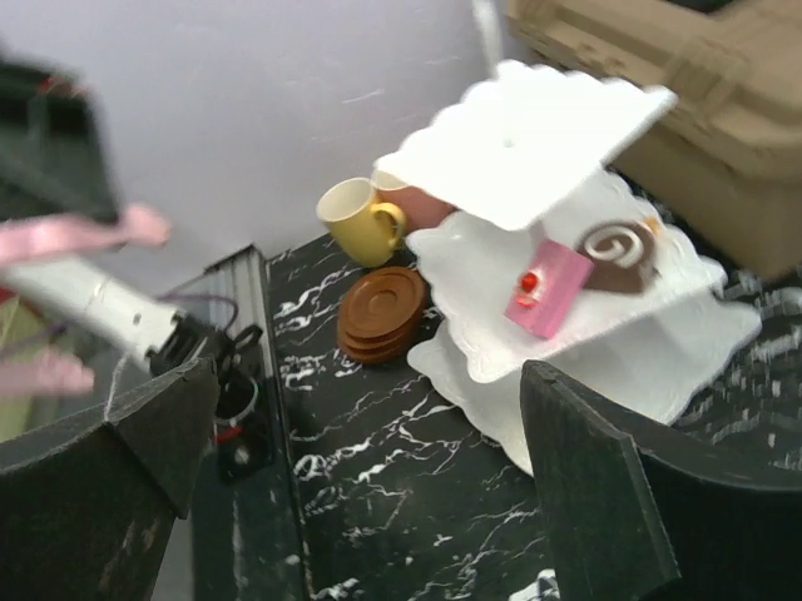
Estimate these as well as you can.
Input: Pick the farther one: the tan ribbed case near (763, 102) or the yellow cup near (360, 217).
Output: yellow cup
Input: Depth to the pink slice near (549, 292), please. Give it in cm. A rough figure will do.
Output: 38
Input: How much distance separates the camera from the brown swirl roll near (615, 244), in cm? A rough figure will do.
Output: 40
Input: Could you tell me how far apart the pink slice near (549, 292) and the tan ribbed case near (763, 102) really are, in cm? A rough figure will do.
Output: 21
